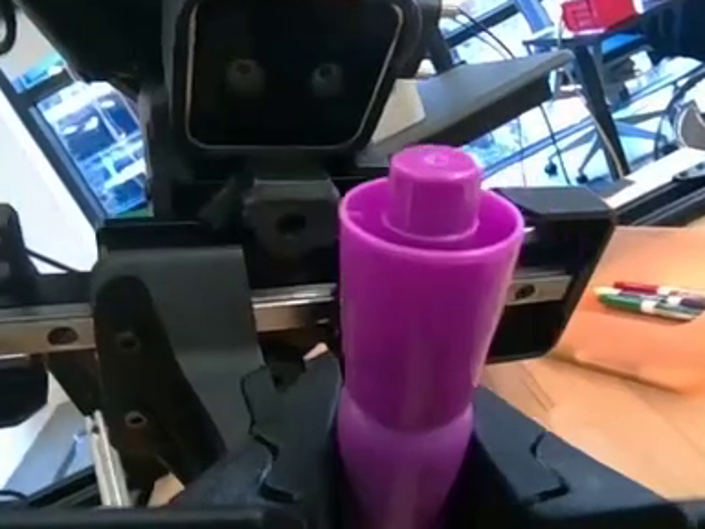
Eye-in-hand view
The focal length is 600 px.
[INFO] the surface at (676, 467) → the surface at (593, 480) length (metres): 0.38
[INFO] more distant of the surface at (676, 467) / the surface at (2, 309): surface at (676, 467)
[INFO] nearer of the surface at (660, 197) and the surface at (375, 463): surface at (375, 463)
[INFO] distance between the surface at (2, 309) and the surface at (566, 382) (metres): 0.46
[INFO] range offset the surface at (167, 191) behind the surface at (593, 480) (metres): 0.07
